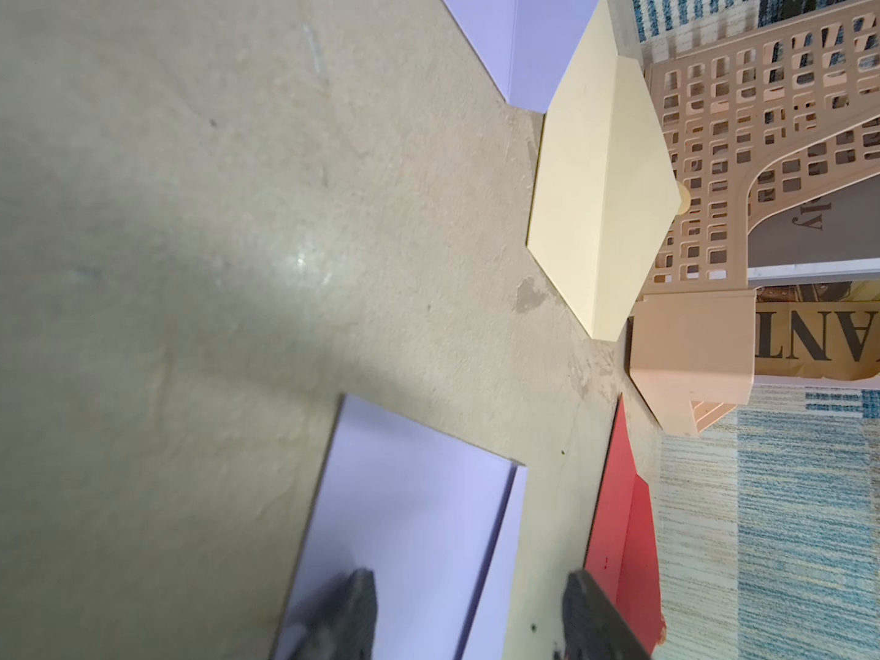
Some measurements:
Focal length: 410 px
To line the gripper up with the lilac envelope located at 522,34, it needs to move 0.8 in to the right.
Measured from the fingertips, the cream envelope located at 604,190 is 9.0 in away.
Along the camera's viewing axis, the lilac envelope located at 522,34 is 6.2 in out.
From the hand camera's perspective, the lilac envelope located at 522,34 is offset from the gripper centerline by 4.7 in up.
